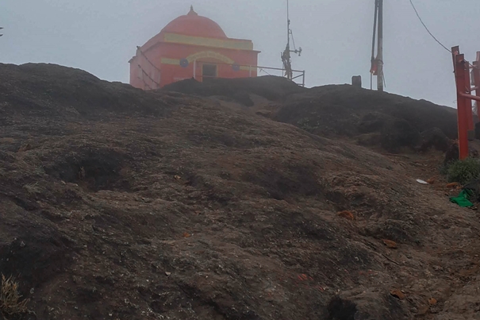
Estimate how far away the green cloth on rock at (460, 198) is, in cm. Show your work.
Edges: (449, 198), (470, 198)
Actual size: about 23.2 cm
Size in the image = 470 - 449 = 21 px
Focal length: about 560 px
Depth = focal length * actual size / size in the image = 560 * 23.2 / 21 = 618.7 cm
